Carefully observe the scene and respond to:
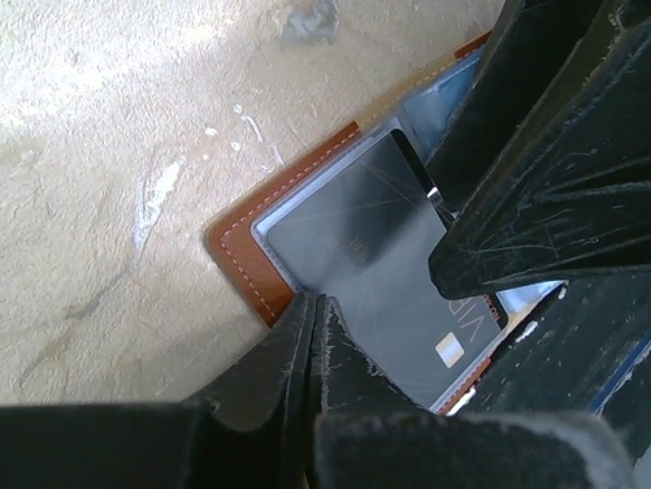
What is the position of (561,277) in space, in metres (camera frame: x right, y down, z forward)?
(0.058, 0.008, 0.123)

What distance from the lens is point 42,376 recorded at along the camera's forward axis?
123 millimetres

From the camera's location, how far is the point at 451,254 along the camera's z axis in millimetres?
125

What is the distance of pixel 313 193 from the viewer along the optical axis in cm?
14.9

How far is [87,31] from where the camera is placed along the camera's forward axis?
0.118 m

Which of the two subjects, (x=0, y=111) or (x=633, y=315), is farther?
(x=633, y=315)

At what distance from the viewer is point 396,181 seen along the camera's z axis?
0.158m

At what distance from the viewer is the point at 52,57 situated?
0.116m

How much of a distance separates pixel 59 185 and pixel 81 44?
0.033 meters

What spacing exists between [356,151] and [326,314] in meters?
0.054

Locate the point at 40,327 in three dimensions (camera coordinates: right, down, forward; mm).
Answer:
(-67, 19, 121)

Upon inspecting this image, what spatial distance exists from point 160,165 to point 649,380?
254 mm

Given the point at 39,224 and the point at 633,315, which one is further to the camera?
the point at 633,315

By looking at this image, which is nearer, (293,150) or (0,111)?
(0,111)

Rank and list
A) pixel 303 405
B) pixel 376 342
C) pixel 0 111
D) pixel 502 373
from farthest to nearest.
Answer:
1. pixel 502 373
2. pixel 376 342
3. pixel 0 111
4. pixel 303 405

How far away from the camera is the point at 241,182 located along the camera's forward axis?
14.1 cm

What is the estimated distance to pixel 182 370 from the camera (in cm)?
13.9

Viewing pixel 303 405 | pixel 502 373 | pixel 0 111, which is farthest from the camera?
pixel 502 373

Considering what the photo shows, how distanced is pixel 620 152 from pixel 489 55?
53mm

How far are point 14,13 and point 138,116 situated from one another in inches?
1.29

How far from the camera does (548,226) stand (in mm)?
117

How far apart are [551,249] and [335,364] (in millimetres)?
63

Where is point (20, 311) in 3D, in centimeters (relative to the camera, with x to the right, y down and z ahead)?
(-7.0, 1.5, 11.9)
